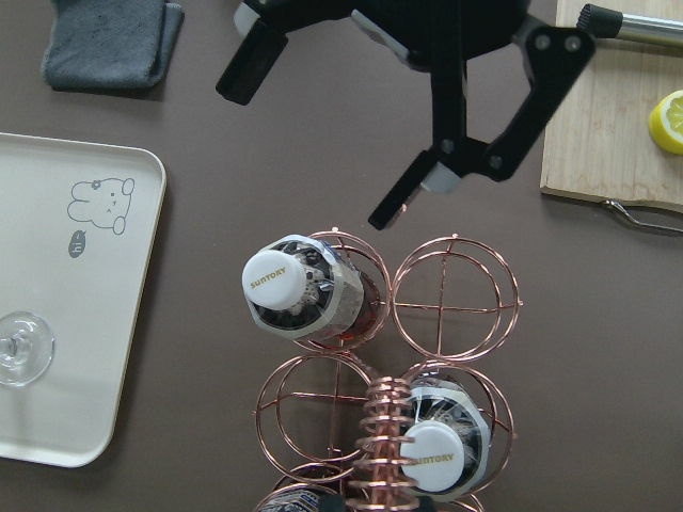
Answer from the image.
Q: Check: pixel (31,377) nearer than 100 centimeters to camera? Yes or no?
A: yes
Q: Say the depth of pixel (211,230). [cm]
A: Around 49.5 centimeters.
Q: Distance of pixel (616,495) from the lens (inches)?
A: 17.2 inches.
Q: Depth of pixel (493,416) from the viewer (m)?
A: Around 0.451 meters.
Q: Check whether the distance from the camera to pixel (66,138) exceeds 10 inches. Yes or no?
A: yes
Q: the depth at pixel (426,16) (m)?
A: That's 0.184 meters.
